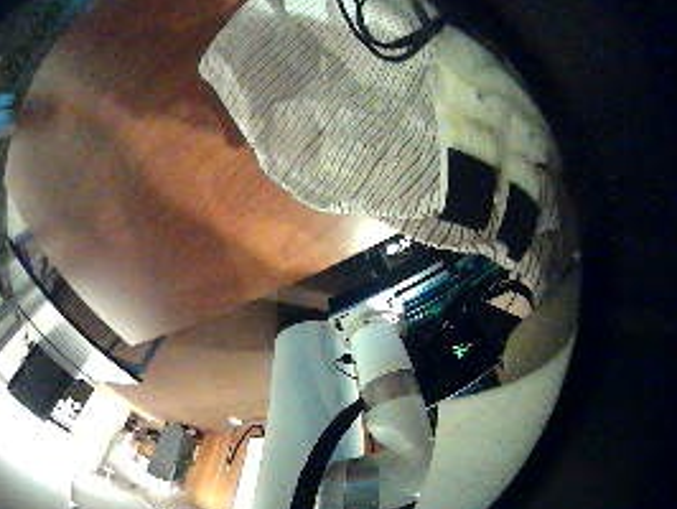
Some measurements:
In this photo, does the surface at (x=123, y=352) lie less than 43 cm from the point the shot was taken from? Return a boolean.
False
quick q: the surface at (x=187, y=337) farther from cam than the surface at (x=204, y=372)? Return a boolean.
False
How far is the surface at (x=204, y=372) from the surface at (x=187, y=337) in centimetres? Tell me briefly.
About 65.2 cm.
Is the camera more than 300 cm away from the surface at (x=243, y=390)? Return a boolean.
False
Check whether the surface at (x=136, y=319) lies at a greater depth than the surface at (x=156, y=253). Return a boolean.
True
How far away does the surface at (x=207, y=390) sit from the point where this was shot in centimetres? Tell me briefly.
Its depth is about 163.4 cm.
